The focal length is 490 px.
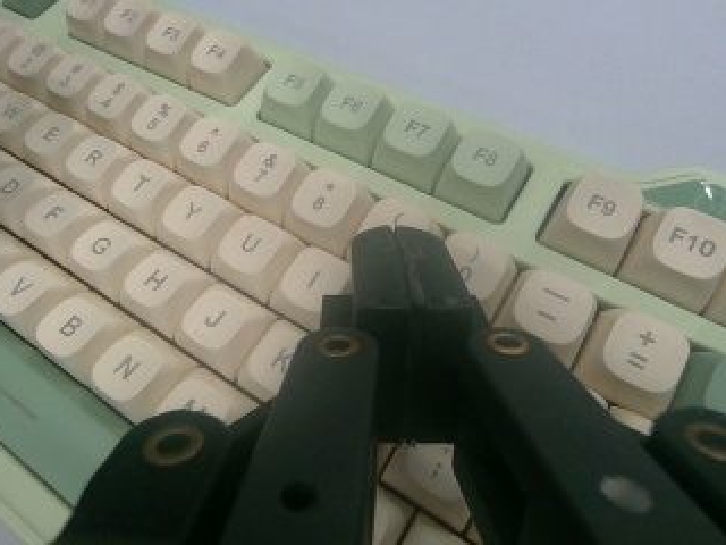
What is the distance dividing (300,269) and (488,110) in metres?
0.106

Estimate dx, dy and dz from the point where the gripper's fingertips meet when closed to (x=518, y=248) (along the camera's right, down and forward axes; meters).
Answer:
(0.029, -0.014, 0.002)

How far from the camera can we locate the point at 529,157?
12.6 centimetres

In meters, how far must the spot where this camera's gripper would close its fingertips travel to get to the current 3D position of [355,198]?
0.028

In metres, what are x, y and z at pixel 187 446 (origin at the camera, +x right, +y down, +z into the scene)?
(-0.020, 0.020, 0.055)

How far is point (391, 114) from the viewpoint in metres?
0.128

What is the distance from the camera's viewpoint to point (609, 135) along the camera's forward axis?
169mm

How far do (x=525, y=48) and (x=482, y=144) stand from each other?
0.329 ft

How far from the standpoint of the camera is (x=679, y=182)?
11.8cm

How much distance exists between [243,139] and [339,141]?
0.082 ft

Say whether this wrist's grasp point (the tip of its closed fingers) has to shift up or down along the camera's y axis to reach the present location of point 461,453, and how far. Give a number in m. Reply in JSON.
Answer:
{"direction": "down", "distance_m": 0.020}

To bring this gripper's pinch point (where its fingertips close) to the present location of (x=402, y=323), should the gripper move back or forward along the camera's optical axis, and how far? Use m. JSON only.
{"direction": "back", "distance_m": 0.040}

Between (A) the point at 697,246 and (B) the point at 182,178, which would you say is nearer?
(A) the point at 697,246

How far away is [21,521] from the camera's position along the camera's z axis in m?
0.098

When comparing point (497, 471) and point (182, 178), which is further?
point (182, 178)

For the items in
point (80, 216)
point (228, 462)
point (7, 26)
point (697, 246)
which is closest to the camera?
point (228, 462)

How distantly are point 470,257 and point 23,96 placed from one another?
5.60 inches

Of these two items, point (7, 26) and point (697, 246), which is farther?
point (7, 26)

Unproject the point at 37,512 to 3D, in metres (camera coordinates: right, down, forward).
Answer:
(-0.066, 0.049, 0.098)

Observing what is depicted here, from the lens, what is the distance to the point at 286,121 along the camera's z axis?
0.136m

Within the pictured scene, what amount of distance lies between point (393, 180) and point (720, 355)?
0.079 m

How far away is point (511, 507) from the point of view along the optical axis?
0.063 meters

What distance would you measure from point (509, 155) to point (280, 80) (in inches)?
2.57

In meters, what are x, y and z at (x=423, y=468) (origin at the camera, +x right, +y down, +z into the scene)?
(0.011, 0.036, 0.091)

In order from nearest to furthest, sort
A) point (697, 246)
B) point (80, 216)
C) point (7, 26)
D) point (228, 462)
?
point (228, 462)
point (697, 246)
point (80, 216)
point (7, 26)

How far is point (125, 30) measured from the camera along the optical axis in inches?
5.97

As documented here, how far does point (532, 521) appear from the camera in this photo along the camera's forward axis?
53mm
